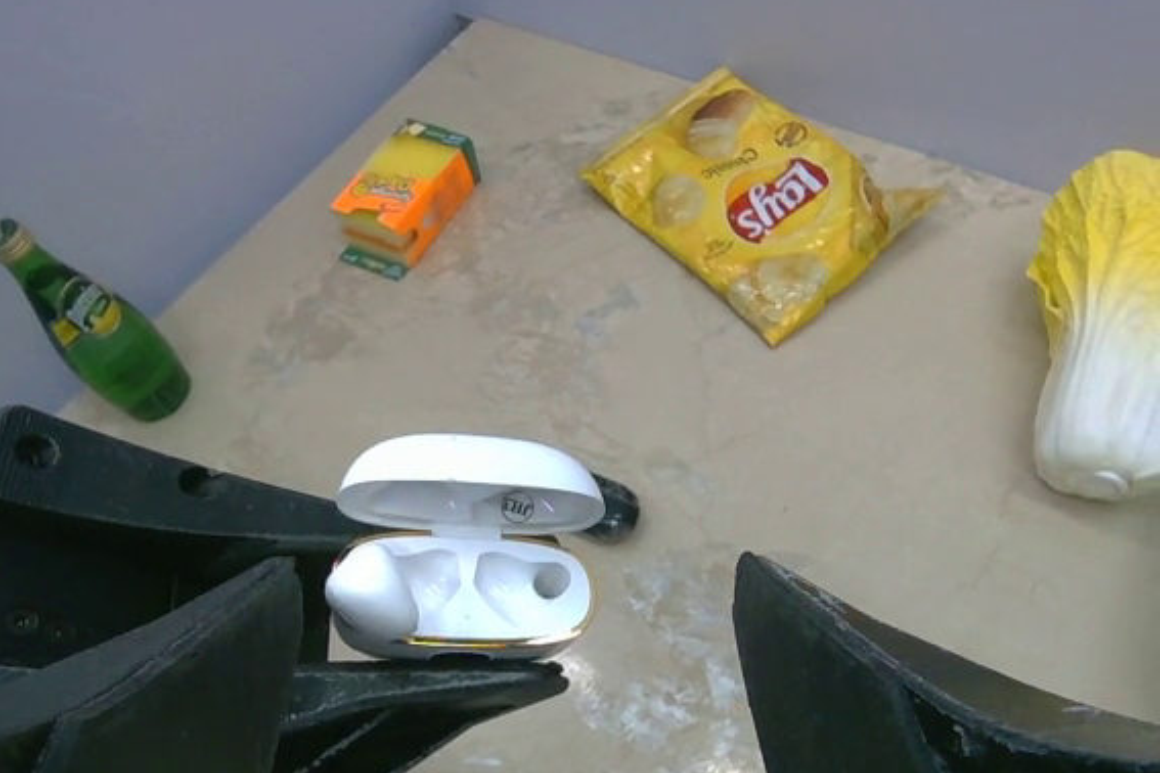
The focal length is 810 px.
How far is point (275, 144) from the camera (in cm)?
77.0
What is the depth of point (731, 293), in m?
0.60
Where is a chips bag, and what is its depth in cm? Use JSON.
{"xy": [739, 187], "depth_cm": 63.0}
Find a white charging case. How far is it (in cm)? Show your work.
Position in the image: (453, 585)
Edge pixels: (465, 436), (465, 653)
Apparent span = 653 - 436 = 217 px
True span ~ 4.2 cm
Depth = focal length * true span / apparent span = 810 * 4.2 / 217 = 15.7 cm
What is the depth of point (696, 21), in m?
0.69
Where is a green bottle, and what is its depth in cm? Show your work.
Position in the image: (111, 346)
Edge pixels: (54, 345), (108, 291)
Apparent span = sqrt((108 - 54)**2 + (345 - 291)**2) = 76 px
True span ~ 5.4 cm
Depth = focal length * true span / apparent span = 810 * 5.4 / 76 = 57.6 cm
